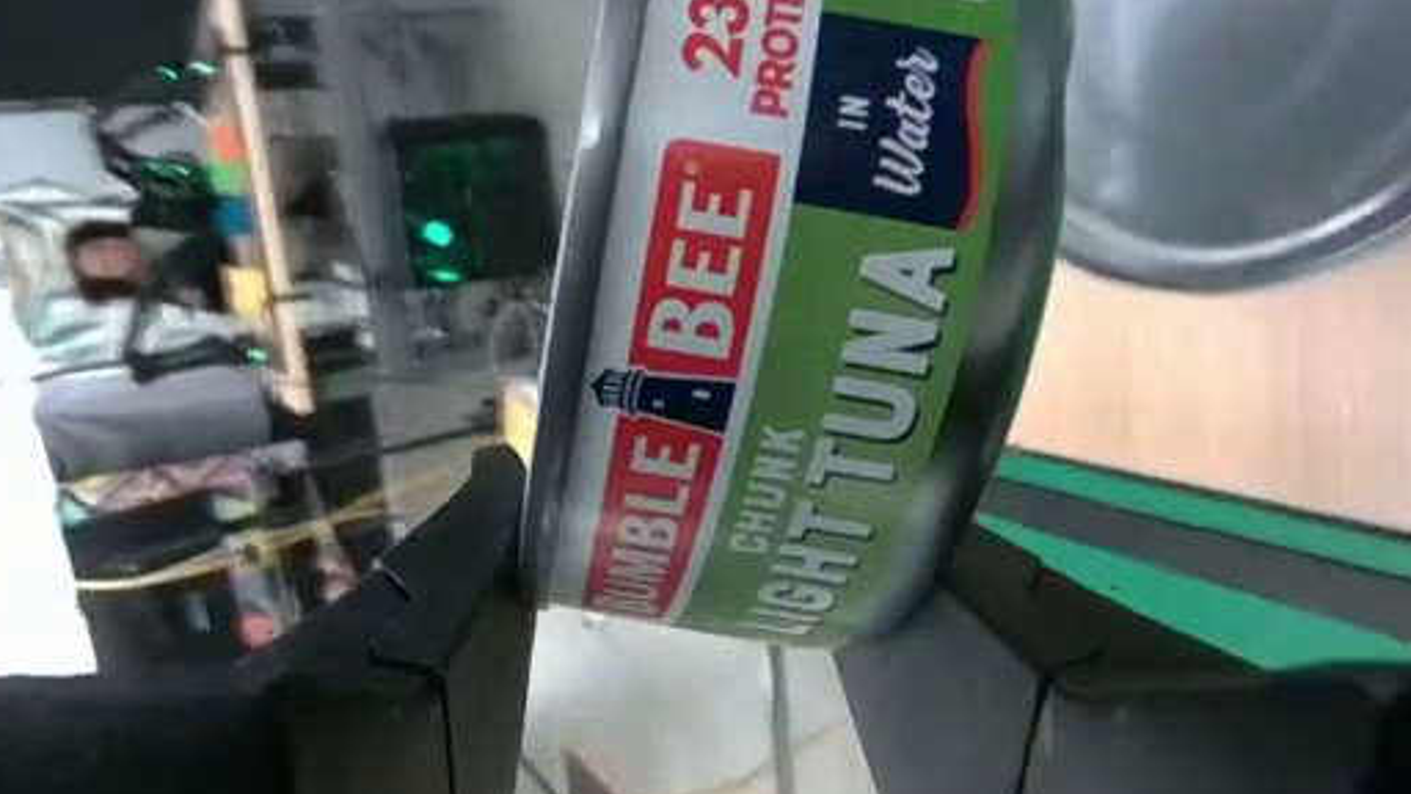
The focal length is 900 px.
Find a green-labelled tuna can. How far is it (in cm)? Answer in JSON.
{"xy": [819, 255], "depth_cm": 7.0}
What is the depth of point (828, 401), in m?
0.07
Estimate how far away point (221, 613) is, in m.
2.76
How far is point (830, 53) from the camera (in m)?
0.07
